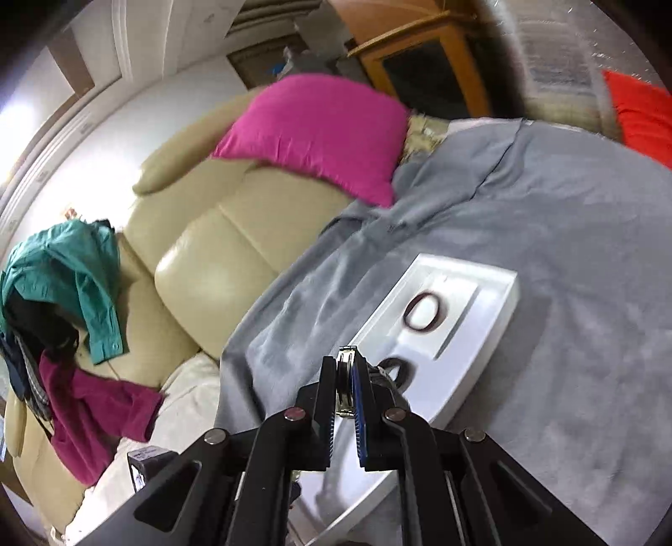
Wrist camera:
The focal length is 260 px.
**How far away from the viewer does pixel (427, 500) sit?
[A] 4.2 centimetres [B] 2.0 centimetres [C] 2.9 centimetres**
A

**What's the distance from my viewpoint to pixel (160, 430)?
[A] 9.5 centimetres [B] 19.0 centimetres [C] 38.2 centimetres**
C

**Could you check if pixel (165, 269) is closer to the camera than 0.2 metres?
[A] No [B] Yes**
A

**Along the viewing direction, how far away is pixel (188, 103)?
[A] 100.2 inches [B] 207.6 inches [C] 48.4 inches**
A

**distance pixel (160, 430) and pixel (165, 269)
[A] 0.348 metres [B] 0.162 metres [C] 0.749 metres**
A

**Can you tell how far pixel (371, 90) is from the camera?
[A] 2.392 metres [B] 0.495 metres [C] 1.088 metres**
B

